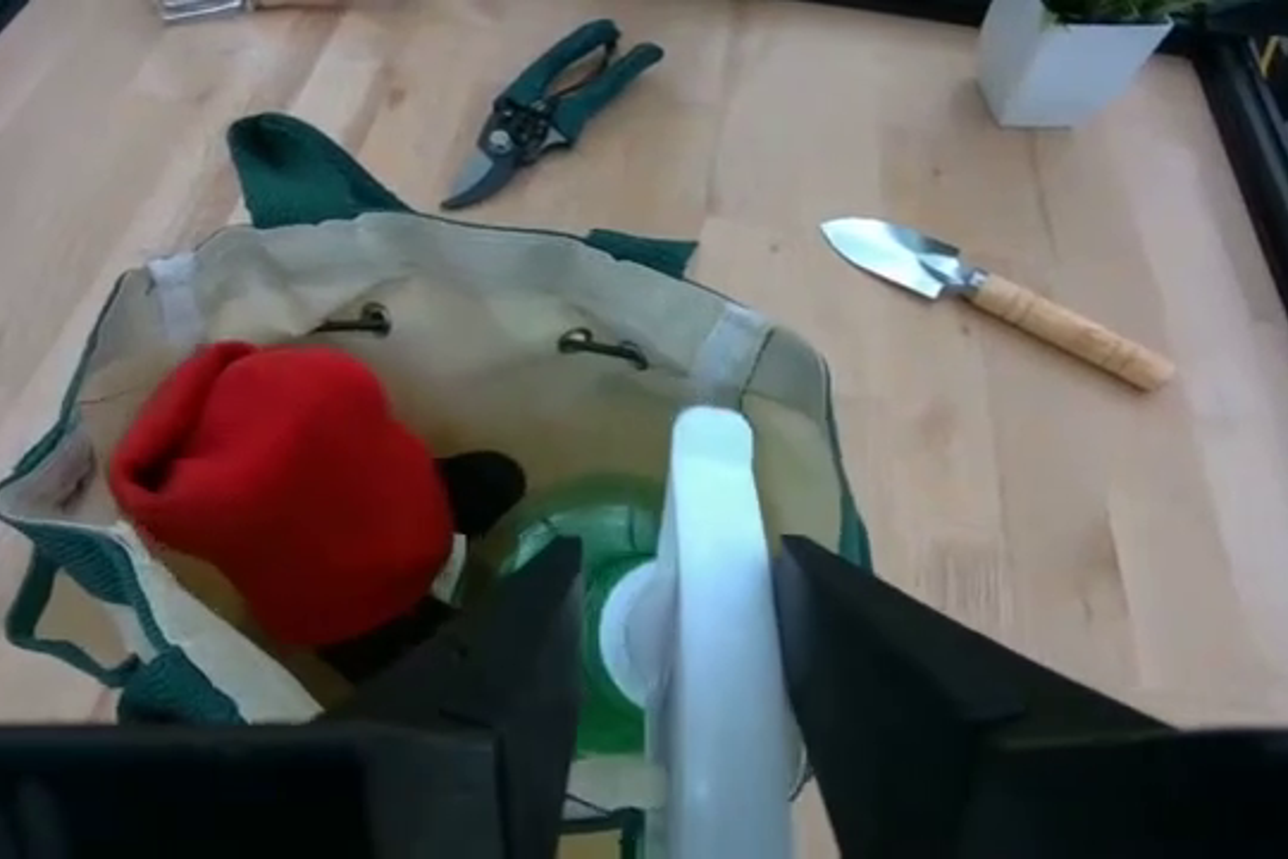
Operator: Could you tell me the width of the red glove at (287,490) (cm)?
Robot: Around 8 centimeters.
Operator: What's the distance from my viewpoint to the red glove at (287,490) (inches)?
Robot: Around 7 inches.
